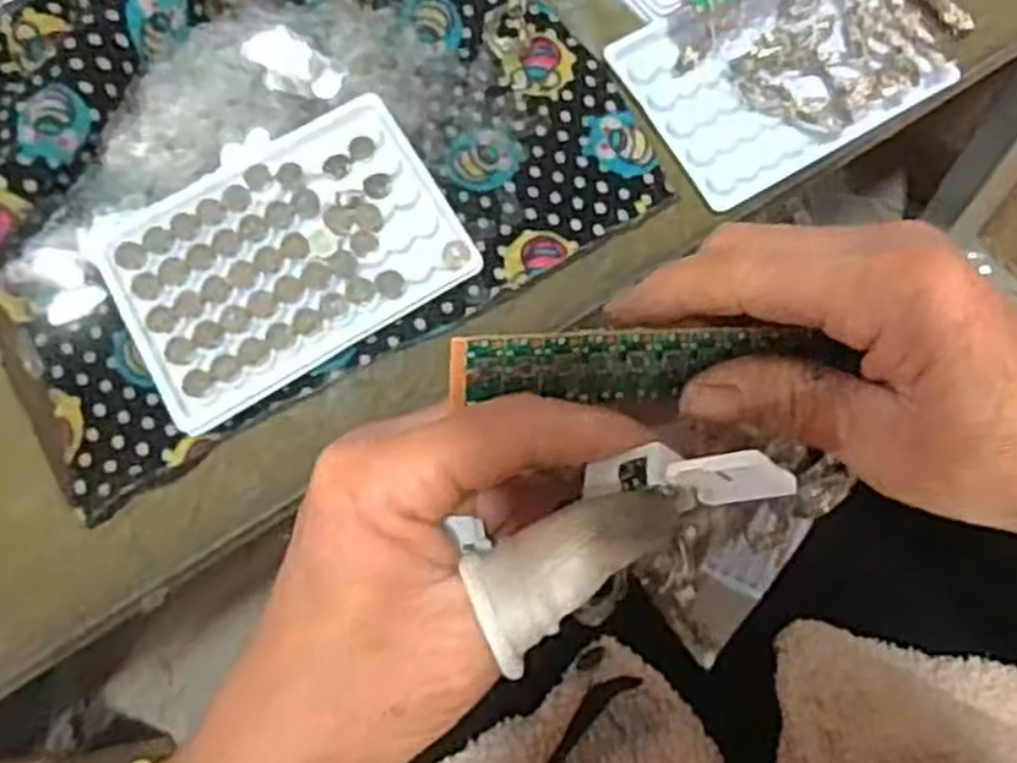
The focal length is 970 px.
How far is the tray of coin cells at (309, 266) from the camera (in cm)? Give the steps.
Opposite edges: (133, 349), (440, 188)
Real size ≈ 14.0 cm
Size in the image = √((440 − 133)² + (349 − 188)²) = 347 px
Depth = focal length × real size / size in the image = 970 × 14.0 / 347 = 39.1 cm
